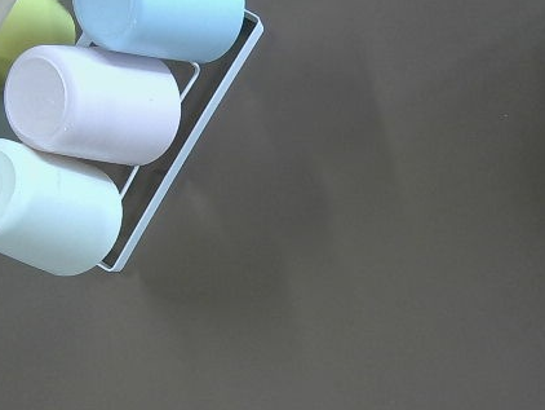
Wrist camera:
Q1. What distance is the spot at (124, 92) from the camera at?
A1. 35.2 centimeters.

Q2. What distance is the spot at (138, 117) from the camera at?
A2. 36.3 centimeters.

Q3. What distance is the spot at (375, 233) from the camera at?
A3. 44.1 centimeters.

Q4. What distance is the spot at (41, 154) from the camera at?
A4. 34.0 centimeters.

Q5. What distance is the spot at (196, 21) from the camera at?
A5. 36.0 centimeters.

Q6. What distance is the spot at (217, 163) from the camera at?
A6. 47.6 centimeters.

